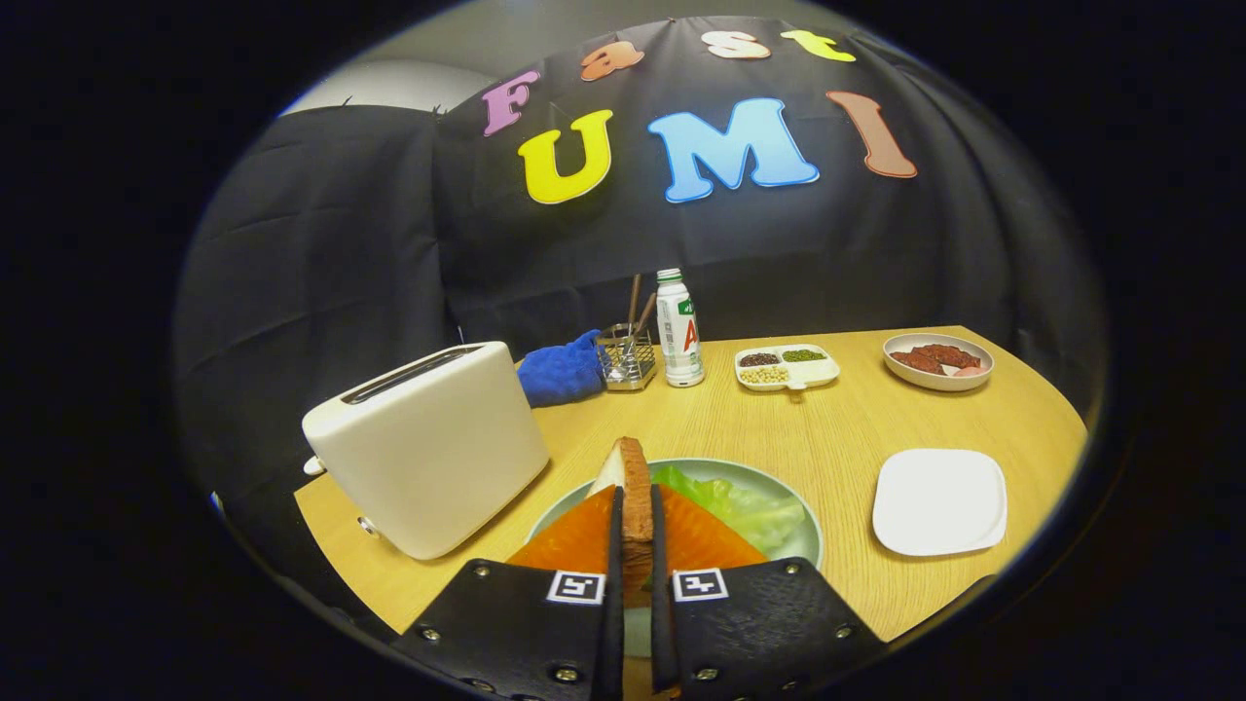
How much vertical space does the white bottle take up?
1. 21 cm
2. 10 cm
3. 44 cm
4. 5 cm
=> 1.
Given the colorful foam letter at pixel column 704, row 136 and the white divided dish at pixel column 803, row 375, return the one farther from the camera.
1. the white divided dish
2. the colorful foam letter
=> 2.
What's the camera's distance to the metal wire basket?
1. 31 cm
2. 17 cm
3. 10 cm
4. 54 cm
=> 4.
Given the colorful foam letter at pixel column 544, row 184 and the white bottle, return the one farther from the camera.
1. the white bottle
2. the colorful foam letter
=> 2.
